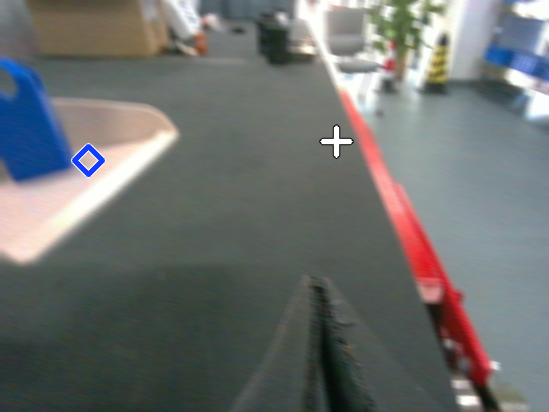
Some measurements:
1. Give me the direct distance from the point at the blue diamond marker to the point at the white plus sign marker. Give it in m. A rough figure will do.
The distance is about 0.52 m.
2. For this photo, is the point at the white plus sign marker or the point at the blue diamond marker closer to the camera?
That would be the point at the blue diamond marker.
